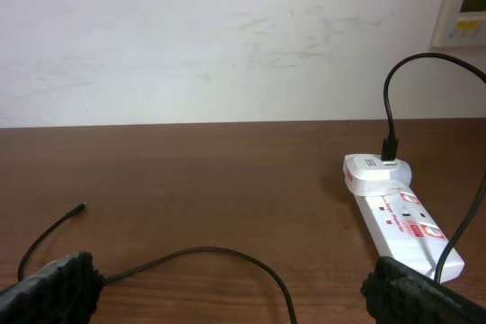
Q: Determine if the end effector, advanced 9.8 centimetres along its pointing direction, would still be short of the white adapter seen at (410, 239).
A: yep
Q: Horizontal alignment with the white adapter seen at (410, 239) requires moving which way, left or right? Tell me briefly.
A: Relative to the end effector, the white adapter seen at (410, 239) falls on the right.
